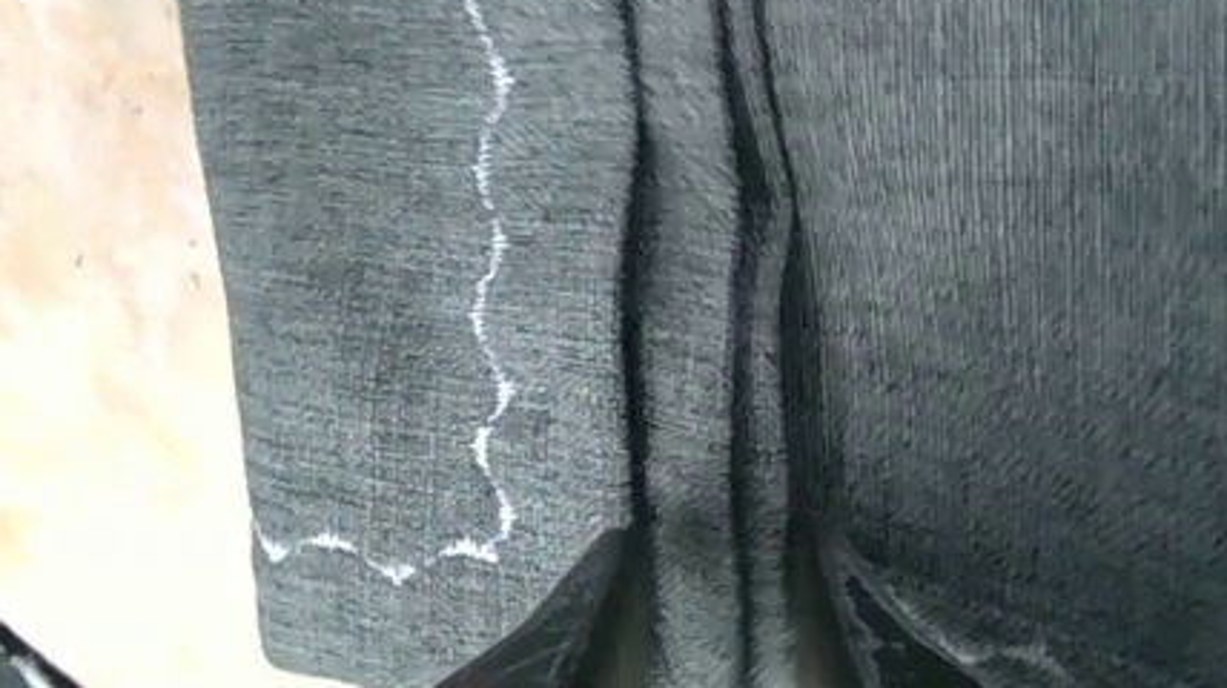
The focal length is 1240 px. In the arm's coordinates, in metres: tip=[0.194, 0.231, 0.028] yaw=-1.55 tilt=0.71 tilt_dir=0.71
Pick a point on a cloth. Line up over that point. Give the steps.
Cloth: at (841, 55)
Spot straight below the gripper: (747, 528)
Offset right in the picture ≈ 0.010 m
Offset up in the picture ≈ 0.057 m
Picture right, in the arm's axes = (cos(yaw), sin(yaw)) = (cos(-1.55), sin(-1.55)) = (0.021, -1.000)
Picture up, in the arm's axes = (-sin(yaw), cos(yaw)) = (1.000, 0.021)
Move = offset right * picture right + offset up * picture up = 0.010 * (0.021, -1.000) + 0.057 * (1.000, 0.021) = (0.057, -0.009) m
Target = tip + move = (0.194, 0.231) + (0.057, -0.009) = (0.251, 0.222) m
Length of the move = sqrt(0.057^2 + (-0.009)^2) = 0.058 m
Lined up before moving (within 0.02 m)? 0.058 >= 0.02, so no
